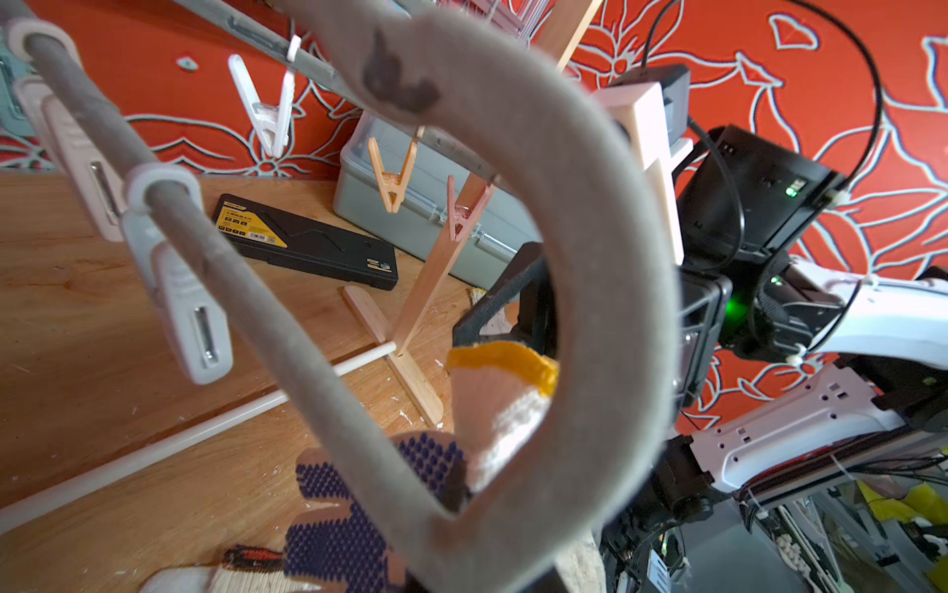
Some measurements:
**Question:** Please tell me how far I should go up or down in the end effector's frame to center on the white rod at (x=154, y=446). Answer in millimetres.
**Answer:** down 133

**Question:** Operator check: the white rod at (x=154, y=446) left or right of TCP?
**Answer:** left

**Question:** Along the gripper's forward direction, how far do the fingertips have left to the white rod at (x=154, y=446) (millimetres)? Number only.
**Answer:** 116

